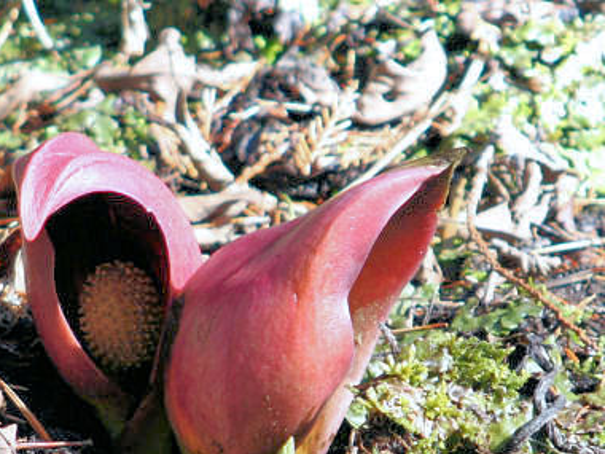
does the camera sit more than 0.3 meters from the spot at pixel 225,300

yes

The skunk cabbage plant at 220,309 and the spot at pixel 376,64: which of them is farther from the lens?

The spot at pixel 376,64, by depth.

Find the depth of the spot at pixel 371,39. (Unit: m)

0.70 meters from the camera.

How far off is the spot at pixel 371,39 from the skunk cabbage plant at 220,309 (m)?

They're about 0.35 meters apart.

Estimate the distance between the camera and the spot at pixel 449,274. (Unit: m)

About 0.55 meters from the camera.

